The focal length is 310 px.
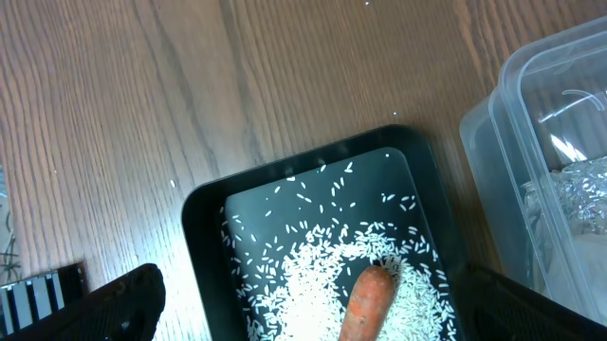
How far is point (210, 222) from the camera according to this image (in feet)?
0.85

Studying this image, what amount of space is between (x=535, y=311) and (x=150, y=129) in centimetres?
29.8

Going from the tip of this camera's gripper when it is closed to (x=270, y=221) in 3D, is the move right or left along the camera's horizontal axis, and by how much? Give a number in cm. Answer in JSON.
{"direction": "left", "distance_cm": 2.8}

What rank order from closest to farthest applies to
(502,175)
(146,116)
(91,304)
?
(91,304) < (502,175) < (146,116)

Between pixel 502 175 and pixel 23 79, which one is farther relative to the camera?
pixel 23 79

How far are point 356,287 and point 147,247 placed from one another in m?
0.19

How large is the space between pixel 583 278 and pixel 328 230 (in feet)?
0.51

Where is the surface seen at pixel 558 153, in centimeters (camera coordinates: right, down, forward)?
(19.0, -1.3, 22.9)

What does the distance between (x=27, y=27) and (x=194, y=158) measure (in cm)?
22.7

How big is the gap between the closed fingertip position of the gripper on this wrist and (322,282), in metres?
0.17

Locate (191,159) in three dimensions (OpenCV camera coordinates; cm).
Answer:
(-10.2, -1.0, 27.4)

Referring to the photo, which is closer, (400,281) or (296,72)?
(400,281)

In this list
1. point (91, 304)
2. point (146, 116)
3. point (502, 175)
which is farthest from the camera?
point (146, 116)

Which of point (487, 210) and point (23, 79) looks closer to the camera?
point (487, 210)

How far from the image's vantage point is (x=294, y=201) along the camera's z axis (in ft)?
0.84

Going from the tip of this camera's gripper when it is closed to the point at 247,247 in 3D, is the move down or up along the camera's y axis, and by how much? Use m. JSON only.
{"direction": "down", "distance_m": 0.031}

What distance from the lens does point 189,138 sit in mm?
276

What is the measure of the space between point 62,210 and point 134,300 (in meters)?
0.28

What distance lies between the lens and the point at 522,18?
244 millimetres

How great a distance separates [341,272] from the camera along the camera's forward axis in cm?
24.9

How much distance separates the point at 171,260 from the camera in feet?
0.89

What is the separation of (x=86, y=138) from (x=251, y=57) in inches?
6.93

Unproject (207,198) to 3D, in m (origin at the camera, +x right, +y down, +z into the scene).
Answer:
(-0.079, 0.022, 0.248)

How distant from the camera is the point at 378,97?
0.837 ft

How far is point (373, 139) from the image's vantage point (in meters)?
0.23

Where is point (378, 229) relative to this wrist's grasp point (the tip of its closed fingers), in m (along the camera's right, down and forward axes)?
(0.060, 0.013, 0.152)

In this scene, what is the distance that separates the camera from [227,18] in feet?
0.91
